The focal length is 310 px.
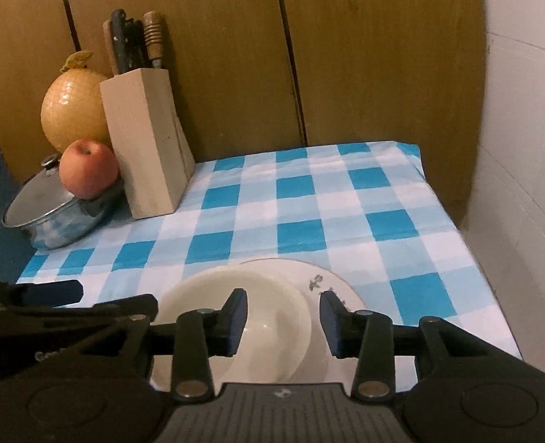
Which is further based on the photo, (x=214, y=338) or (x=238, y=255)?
(x=238, y=255)

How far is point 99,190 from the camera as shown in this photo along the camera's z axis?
1.204 ft

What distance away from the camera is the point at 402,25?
1.331 ft

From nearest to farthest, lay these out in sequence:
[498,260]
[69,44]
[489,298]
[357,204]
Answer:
[489,298]
[357,204]
[69,44]
[498,260]

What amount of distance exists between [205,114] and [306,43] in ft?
0.707

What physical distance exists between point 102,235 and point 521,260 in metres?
0.721

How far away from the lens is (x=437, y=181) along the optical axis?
0.583 m

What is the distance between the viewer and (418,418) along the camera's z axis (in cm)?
4.4

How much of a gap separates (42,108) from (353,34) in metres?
0.518

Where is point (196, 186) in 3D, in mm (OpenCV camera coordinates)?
(-126, -58, 501)

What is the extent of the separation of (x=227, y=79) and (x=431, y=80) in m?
0.362

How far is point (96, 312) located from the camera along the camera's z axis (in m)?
0.123

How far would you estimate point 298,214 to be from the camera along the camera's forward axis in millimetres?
397

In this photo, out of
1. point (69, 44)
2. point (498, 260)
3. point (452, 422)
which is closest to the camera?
point (452, 422)

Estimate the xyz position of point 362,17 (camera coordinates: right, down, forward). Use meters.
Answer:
(0.142, -0.330, 0.405)

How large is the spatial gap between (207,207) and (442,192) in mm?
490

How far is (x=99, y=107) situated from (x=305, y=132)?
35.3 centimetres

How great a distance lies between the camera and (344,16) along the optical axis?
40.6cm

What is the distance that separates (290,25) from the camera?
421 mm

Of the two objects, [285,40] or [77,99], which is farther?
[285,40]

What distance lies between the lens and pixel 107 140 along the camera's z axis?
41.1cm

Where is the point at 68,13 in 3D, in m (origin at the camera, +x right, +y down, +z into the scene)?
(-0.388, -0.391, 0.388)

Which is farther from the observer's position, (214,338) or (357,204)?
(357,204)
